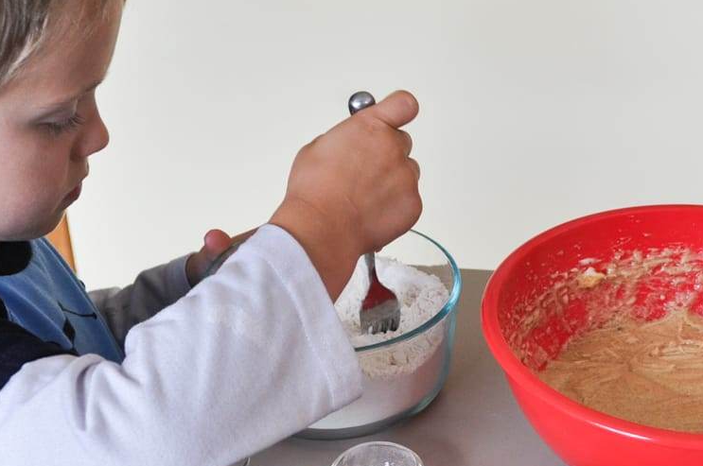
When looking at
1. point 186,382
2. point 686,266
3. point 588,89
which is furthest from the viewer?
point 588,89

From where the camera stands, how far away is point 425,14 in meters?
2.04

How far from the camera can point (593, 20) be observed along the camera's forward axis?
1.99 metres

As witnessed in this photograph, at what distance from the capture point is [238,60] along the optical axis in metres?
2.12

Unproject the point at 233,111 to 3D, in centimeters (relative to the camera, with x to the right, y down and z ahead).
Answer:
(-22, -22, 217)

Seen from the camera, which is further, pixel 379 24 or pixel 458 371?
pixel 379 24

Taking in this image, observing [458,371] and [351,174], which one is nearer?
[351,174]

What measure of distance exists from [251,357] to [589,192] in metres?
1.50

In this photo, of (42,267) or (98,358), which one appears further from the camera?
(42,267)

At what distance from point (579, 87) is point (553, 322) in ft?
3.73

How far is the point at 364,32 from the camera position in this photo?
2071 mm

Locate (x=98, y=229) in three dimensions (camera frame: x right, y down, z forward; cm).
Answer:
(-50, -1, 232)

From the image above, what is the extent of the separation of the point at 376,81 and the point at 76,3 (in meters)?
1.34

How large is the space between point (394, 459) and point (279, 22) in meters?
1.33

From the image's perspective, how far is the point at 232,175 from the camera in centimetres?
223

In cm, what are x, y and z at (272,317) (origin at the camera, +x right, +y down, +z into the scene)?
(-5, 5, 73)

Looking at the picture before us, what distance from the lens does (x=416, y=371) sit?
0.91 metres

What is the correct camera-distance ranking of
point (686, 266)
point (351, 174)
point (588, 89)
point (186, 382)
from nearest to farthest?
point (186, 382) → point (351, 174) → point (686, 266) → point (588, 89)

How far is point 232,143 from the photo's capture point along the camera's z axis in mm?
2200

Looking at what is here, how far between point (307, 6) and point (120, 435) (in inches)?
58.6

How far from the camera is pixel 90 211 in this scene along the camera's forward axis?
2.30 m

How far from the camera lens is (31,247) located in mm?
1031

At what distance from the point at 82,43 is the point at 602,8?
1.35 metres
